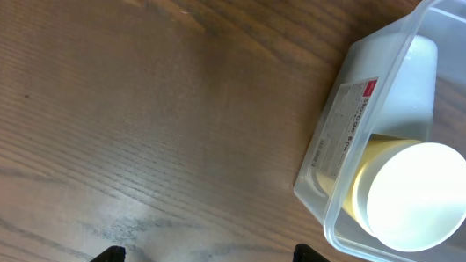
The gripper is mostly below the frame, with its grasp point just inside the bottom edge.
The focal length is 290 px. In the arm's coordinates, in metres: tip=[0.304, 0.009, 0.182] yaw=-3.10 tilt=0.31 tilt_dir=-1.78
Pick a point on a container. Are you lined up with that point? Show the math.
Container: at (443, 21)
Going straight down, the gripper lands at: (186, 161)
Offset right in the picture ≈ 0.180 m
Offset up in the picture ≈ 0.115 m
Picture right, in the arm's axes = (cos(yaw), sin(yaw)) = (cos(-3.10), sin(-3.10)) = (-0.999, -0.042)
Picture up, in the arm's axes = (-sin(yaw), cos(yaw)) = (0.042, -0.999)
Move = offset right × picture right + offset up × picture up = 0.180 × (-0.999, -0.042) + 0.115 × (0.042, -0.999) = (-0.175, -0.122) m
Target = tip + move = (0.304, 0.009) + (-0.175, -0.122) = (0.129, -0.113) m
Length of the move = √((-0.175)² + (-0.122)²) = 0.213 m
Lined up (within 0.02 m)? 0.213 ≥ 0.02, so no
